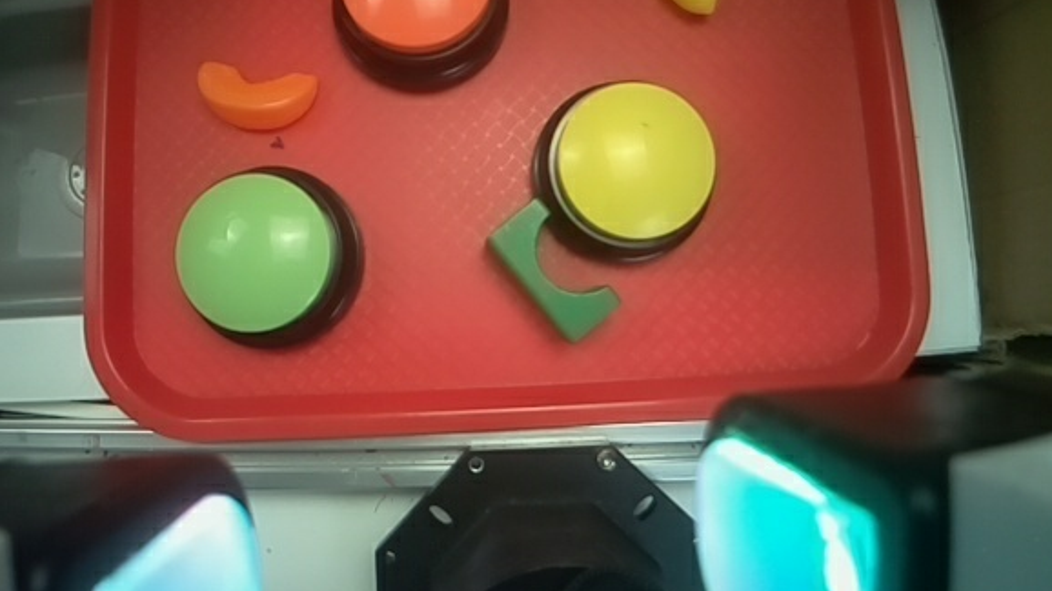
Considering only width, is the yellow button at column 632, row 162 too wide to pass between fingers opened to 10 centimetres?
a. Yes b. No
b
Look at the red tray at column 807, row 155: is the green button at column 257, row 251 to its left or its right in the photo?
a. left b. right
a
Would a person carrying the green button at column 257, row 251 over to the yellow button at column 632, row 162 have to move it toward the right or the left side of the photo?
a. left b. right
b
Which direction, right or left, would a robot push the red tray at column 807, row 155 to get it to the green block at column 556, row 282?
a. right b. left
b
